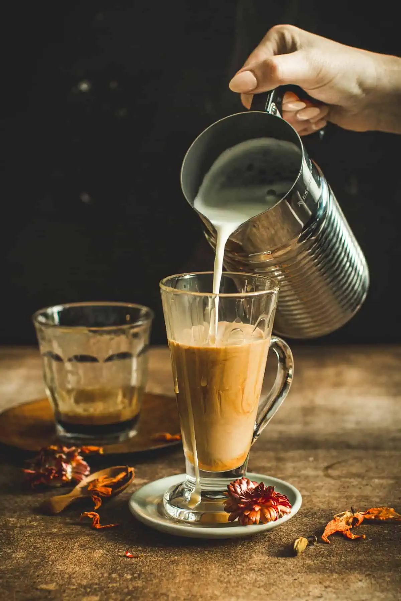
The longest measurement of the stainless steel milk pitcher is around 152 millimetres.
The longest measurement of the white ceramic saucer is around 97 millimetres.
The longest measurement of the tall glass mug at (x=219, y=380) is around 145 millimetres.
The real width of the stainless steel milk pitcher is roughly 81 millimetres.
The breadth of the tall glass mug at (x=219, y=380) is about 67 millimetres.
